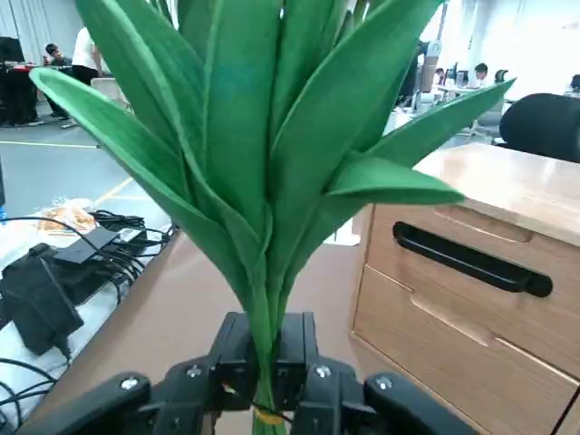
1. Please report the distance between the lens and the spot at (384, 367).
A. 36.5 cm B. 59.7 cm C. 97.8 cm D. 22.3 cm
B. 59.7 cm
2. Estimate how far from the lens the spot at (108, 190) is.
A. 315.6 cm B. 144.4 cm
A. 315.6 cm
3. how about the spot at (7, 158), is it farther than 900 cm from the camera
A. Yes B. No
B. No
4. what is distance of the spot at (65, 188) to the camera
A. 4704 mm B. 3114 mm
B. 3114 mm
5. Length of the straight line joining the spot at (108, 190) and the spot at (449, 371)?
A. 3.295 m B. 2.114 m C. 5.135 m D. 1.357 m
A. 3.295 m
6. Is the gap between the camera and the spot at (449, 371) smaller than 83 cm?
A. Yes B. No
A. Yes
